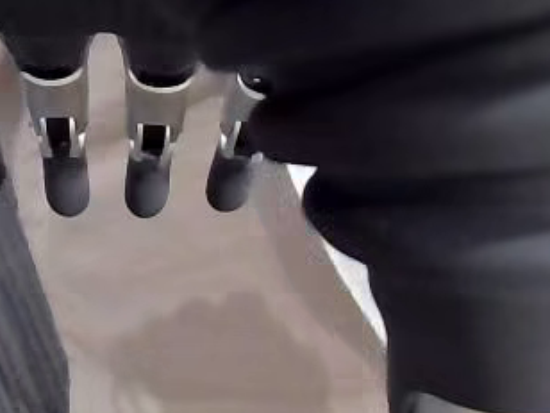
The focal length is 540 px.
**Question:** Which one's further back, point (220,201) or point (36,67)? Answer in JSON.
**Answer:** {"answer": "point (220,201)"}

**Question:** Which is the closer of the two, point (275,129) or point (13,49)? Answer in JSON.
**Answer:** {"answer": "point (275,129)"}

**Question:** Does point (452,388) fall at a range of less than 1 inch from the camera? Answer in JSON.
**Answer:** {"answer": false}

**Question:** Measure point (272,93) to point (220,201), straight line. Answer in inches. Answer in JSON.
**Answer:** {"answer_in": 3.8}

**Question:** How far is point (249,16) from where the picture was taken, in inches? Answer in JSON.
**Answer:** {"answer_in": 2.5}

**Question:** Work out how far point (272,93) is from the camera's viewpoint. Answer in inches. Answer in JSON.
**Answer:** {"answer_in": 3.0}

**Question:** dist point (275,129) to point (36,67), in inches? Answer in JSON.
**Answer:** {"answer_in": 3.6}

